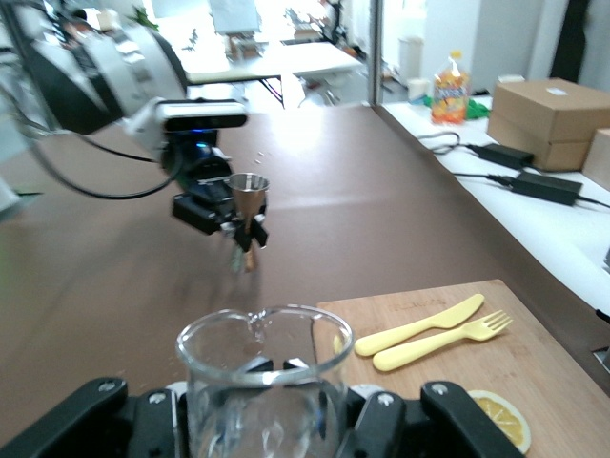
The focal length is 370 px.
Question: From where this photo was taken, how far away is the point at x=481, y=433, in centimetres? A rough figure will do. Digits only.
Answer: 9

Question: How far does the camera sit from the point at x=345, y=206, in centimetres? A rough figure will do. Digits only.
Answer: 70

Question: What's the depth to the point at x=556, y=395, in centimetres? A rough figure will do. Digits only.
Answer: 33

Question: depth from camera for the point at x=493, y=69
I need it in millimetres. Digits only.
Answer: 2476

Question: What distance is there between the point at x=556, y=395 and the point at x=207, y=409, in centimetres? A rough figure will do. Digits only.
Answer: 35

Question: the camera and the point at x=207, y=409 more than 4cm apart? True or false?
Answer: True.

